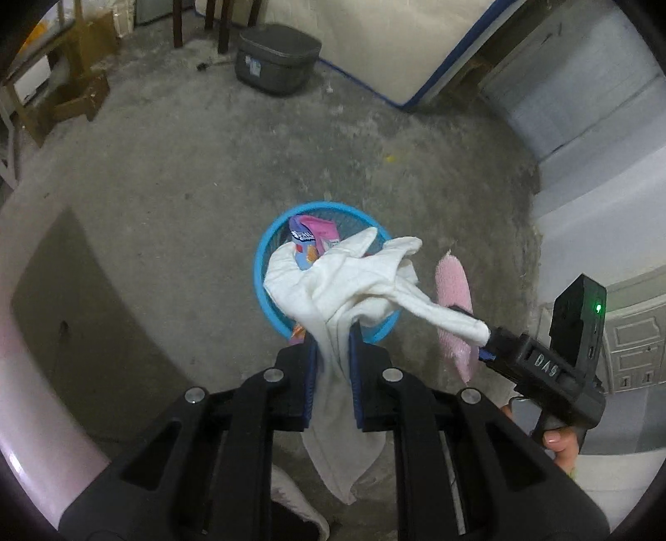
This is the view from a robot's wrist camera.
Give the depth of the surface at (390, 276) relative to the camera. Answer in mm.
121
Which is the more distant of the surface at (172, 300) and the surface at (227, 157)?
surface at (227, 157)
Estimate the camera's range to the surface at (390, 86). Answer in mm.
848
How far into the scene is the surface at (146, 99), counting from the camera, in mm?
561
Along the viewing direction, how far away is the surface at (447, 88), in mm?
1185
